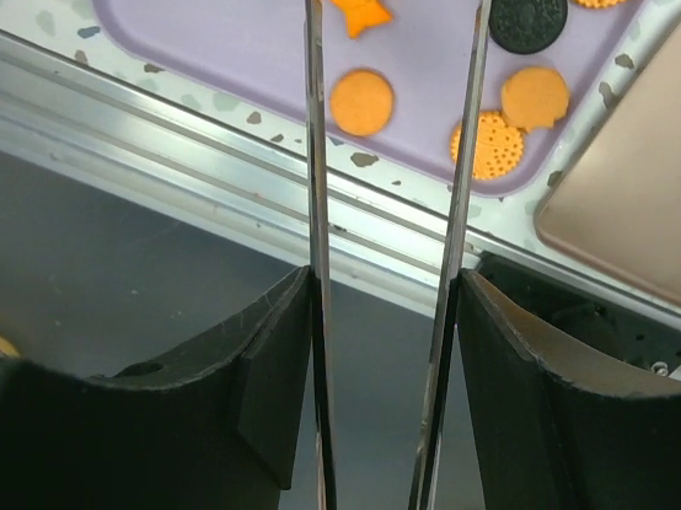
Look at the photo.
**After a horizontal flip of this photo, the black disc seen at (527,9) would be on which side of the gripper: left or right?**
left

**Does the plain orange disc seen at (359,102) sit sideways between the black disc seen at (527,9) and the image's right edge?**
no

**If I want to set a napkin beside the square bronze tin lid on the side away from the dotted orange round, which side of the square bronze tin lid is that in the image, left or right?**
right

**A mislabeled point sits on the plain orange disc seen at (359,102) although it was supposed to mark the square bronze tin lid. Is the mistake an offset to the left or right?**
left

